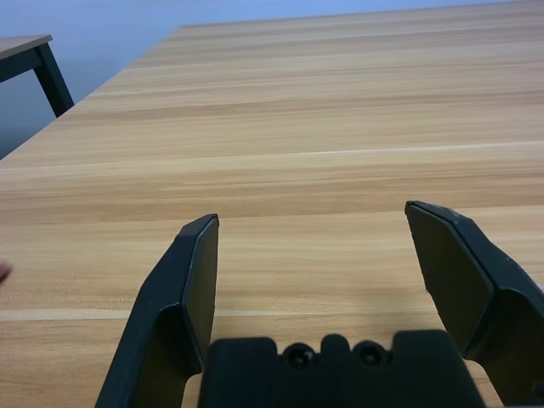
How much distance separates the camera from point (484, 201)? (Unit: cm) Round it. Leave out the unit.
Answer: 22
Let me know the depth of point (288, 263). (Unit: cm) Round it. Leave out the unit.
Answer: 19
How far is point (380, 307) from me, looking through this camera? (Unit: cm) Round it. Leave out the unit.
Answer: 16
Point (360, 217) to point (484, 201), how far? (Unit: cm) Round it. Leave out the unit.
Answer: 8
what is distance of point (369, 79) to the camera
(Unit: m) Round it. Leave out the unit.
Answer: 0.41
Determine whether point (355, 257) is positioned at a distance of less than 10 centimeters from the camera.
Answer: No
